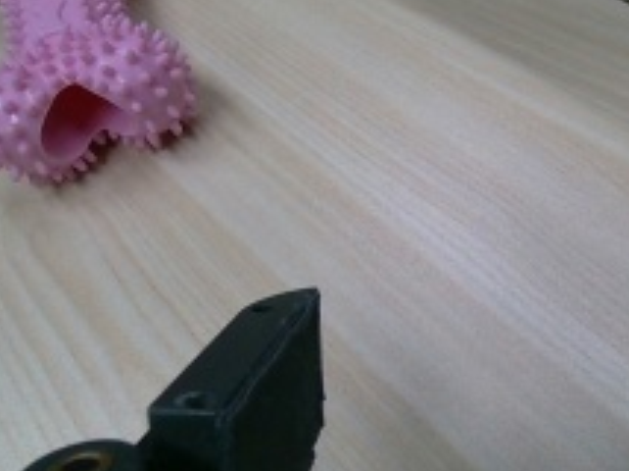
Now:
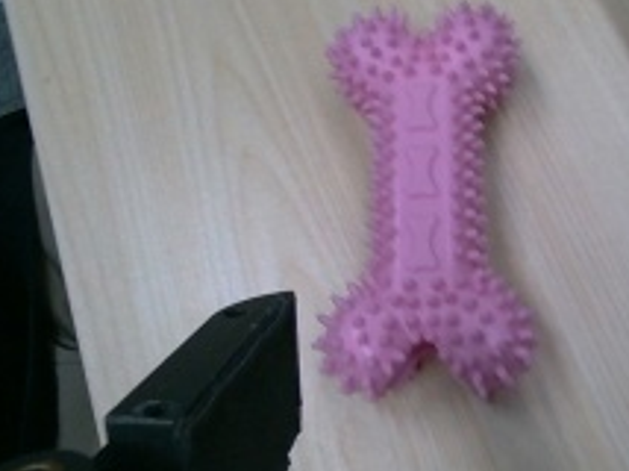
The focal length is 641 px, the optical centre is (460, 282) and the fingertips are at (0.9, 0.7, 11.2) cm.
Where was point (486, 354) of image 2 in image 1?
[138, 83]
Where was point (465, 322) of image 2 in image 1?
[106, 60]
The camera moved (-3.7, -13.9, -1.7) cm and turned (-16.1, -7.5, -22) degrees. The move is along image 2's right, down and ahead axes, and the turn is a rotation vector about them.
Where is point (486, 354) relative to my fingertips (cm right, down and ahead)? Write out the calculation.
In image 1: (138, 83)
Lens distortion: small
Without the rotation = (138, 83) rotated by (16.1, 7.5, 22) degrees = (335, -229)
Shift in y = -229 - 354 = -583 px
Pixels from centre = -229 - 282 = -511 px
Depth = (focal length × move down - pixels from centre × move ahead) / shift = (641 × (-13.9) - (-511) × (-1.7)) / (-583) = (-8909.9 - 868.7) / (-583) = -9778.6 / (-583) = 16.8 cm
Right of the camera = (x - centre x) × depth / focal length = (486 - 460) × 16.8 / 641 = 0.7 cm
Down from the camera = (y - centre y) × depth / focal length = (354 - 282) × 16.8 / 641 = 1.9 cm
From the fingertips = (right, down, depth) - fingertips = (0.7, 1.9, 16.8) - (0.9, 0.7, 11.2) = (-0.2, 1.2, 5.6) cm
Would the fingertips close on that exact spot? no
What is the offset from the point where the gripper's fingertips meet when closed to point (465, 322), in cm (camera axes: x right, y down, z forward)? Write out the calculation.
In image 1: (106, 60)
Lens distortion: small
Without the rotation = (106, 60) rotated by (16.1, 7.5, 22) degrees = (311, -269)
Shift in y = -269 - 322 = -591 px
Pixels from centre = -269 - 282 = -551 px
Depth = (focal length × move down - pixels from centre × move ahead) / shift = (641 × (-13.9) - (-551) × (-1.7)) / (-591) = (-8909.9 - 936.7) / (-591) = -9846.6 / (-591) = 16.7 cm
Right of the camera = (x - centre x) × depth / focal length = (465 - 460) × 16.7 / 641 = 0.1 cm
Down from the camera = (y - centre y) × depth / focal length = (322 - 282) × 16.7 / 641 = 1.0 cm
From the fingertips = (right, down, depth) - fingertips = (0.1, 1.0, 16.7) - (0.9, 0.7, 11.2) = (-0.8, 0.3, 5.5) cm
Would the fingertips close on that exact spot? no
